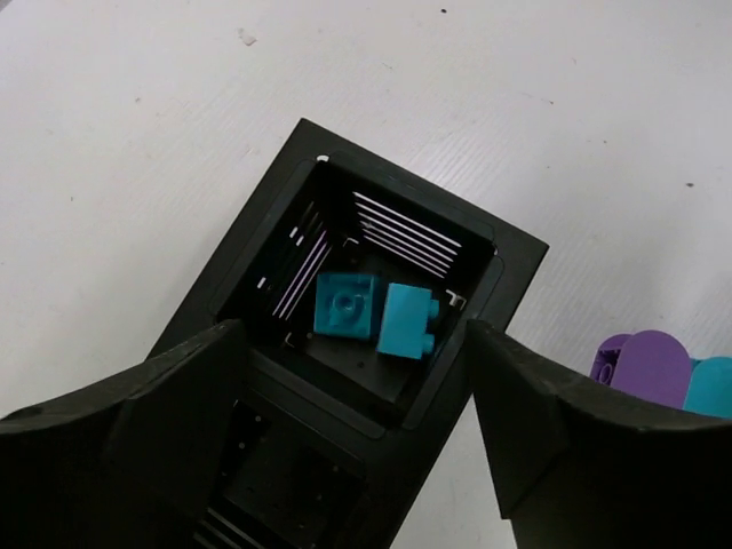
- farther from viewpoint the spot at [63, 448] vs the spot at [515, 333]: the spot at [515, 333]
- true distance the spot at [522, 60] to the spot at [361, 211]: 0.201 meters
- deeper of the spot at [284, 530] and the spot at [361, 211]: the spot at [284, 530]
